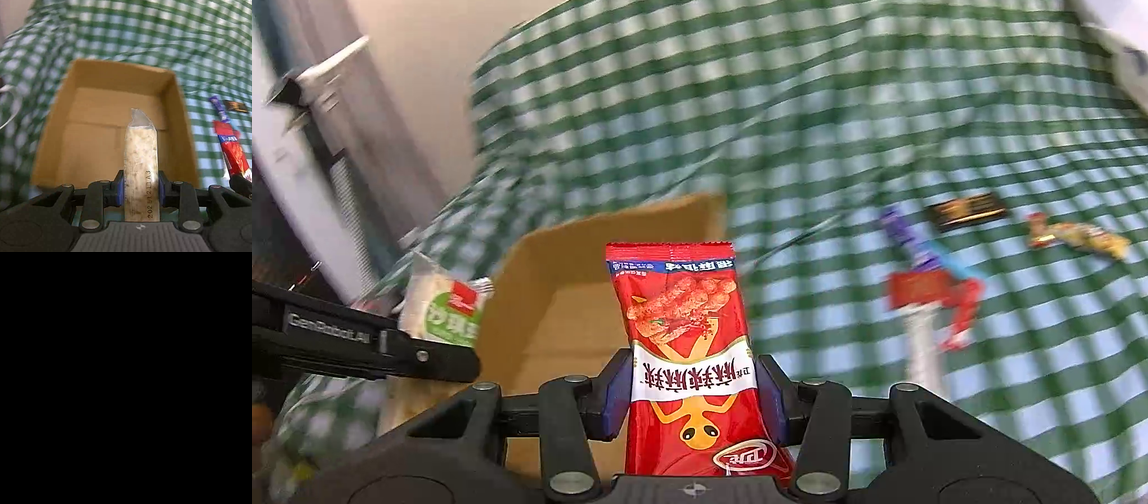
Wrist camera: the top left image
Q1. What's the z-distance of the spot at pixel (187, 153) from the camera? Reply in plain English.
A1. The scene depth at the spot at pixel (187, 153) is 32.5cm.

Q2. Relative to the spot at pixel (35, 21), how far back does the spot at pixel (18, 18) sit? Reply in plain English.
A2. The extra depth of the spot at pixel (18, 18) over the spot at pixel (35, 21) is 18.7cm.

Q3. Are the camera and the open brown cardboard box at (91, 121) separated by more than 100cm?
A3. No

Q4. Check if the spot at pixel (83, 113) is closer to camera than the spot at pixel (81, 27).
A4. Yes

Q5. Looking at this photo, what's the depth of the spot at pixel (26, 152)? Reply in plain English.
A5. The scene depth at the spot at pixel (26, 152) is 37.2cm.

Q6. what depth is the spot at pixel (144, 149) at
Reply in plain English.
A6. Looking through the camera, the spot at pixel (144, 149) is about 13.5cm away.

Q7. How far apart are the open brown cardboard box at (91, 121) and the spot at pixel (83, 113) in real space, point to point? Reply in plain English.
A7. The distance of the open brown cardboard box at (91, 121) from the spot at pixel (83, 113) is about 3.6cm.

